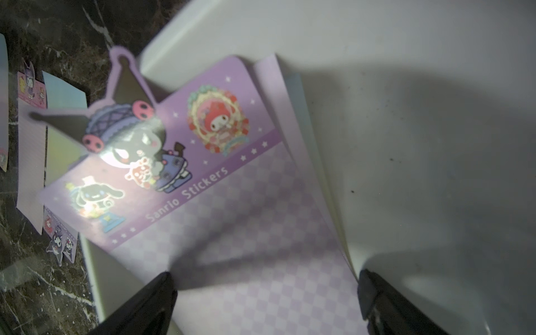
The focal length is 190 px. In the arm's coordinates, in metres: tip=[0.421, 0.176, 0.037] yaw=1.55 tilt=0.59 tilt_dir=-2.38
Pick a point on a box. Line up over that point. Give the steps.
Box: at (420, 138)
Spot straight below the gripper: (267, 278)
Offset right in the image ≈ 0.066 m
Offset up in the image ≈ 0.065 m
Image right, in the arm's axes = (cos(yaw), sin(yaw)) = (cos(1.55), sin(1.55)) = (0.021, 1.000)
Image up, in the arm's axes = (-sin(yaw), cos(yaw)) = (-1.000, 0.021)
Move = offset right × image right + offset up × image up = 0.066 × (0.021, 1.000) + 0.065 × (-1.000, 0.021) = (-0.064, 0.067) m
Goal = tip + move = (0.421, 0.176) + (-0.064, 0.067) = (0.357, 0.243) m
Length of the move = √((-0.064)² + 0.067²) = 0.093 m
Already lined up (within 0.02 m)? 0.093 ≥ 0.02, so no
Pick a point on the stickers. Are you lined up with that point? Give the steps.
Stickers: at (232, 221)
Spot straight below the gripper: (267, 278)
Offset right in the image ≈ -0.013 m
Offset up in the image ≈ 0.029 m
Image right, in the arm's axes = (cos(yaw), sin(yaw)) = (cos(1.55), sin(1.55)) = (0.021, 1.000)
Image up, in the arm's axes = (-sin(yaw), cos(yaw)) = (-1.000, 0.021)
Move = offset right × image right + offset up × image up = -0.013 × (0.021, 1.000) + 0.029 × (-1.000, 0.021) = (-0.029, -0.012) m
Goal = tip + move = (0.421, 0.176) + (-0.029, -0.012) = (0.392, 0.164) m
Length of the move = √((-0.029)² + (-0.012)²) = 0.031 m
Lined up (within 0.02 m)? 0.031 ≥ 0.02, so no
